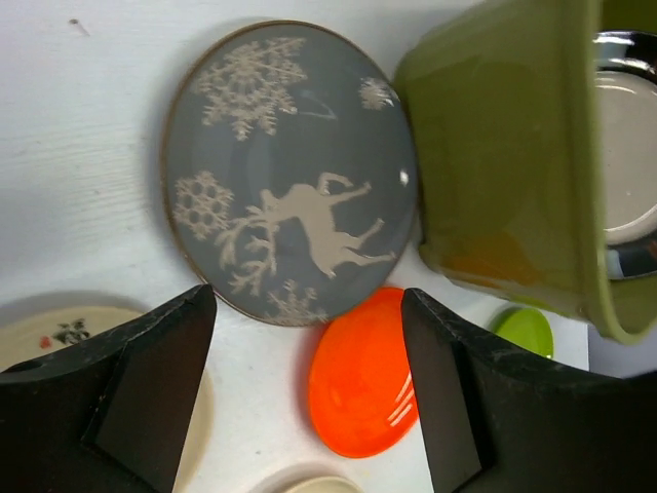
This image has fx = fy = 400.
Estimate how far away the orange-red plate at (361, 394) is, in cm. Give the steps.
Real span ≈ 13.2 cm
Edges: (351, 311), (369, 455)
Apparent span = √((369 - 351)² + (455 - 311)²) = 145 px
Distance = focal length × real span / apparent span = 400 × 13.2 / 145 = 36.4 cm
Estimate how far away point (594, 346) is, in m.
0.680
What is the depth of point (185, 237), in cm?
25.1
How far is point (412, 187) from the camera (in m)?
0.359
